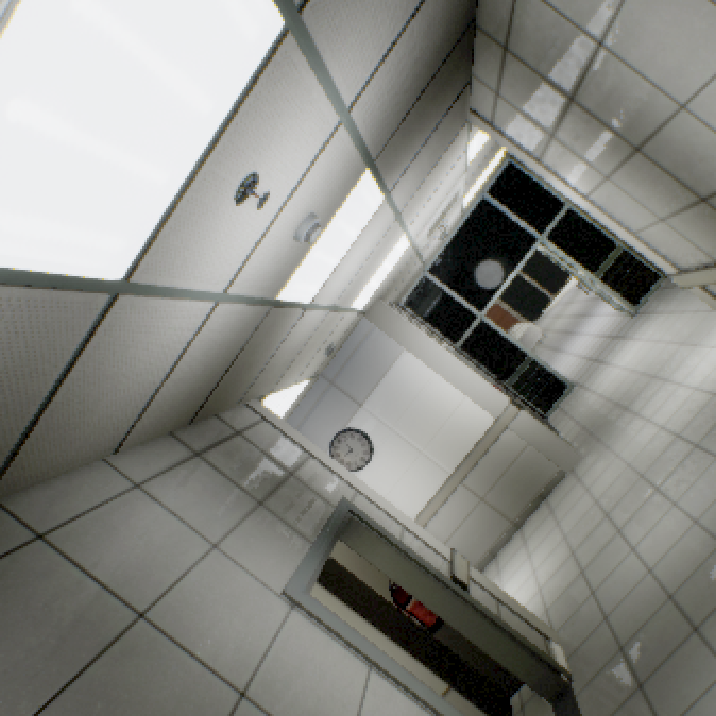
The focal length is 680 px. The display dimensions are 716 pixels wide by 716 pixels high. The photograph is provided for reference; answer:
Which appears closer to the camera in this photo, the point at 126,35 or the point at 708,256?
the point at 126,35

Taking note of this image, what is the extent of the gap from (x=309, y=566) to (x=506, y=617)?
2280 millimetres

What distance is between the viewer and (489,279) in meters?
11.9

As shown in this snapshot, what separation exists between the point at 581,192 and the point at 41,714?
5.24 m

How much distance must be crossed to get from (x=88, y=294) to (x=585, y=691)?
14.1ft

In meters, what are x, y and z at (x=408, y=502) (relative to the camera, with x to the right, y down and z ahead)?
(0.68, 1.96, 8.88)

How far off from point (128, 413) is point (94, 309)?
1074mm

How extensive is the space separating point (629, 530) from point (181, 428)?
395 centimetres

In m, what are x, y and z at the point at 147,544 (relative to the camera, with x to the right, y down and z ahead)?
(-0.93, 0.84, 2.94)

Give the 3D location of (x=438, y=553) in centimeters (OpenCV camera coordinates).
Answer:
(67, 163, 547)

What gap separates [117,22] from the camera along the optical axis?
5.01 feet

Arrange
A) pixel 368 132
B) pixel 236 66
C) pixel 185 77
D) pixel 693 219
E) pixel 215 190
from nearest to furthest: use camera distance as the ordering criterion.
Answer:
pixel 185 77 < pixel 236 66 < pixel 215 190 < pixel 368 132 < pixel 693 219

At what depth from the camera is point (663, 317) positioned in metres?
9.80

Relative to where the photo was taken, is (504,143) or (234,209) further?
(504,143)

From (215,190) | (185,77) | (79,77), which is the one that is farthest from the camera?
(215,190)

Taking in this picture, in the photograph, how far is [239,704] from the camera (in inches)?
94.3

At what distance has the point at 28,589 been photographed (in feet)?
7.39

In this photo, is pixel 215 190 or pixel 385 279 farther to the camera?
pixel 385 279

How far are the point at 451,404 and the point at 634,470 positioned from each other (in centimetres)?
262

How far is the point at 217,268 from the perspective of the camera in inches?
119

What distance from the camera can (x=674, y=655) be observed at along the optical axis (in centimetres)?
401

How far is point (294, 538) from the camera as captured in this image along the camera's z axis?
396 centimetres

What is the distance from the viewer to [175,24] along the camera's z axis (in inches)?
67.1
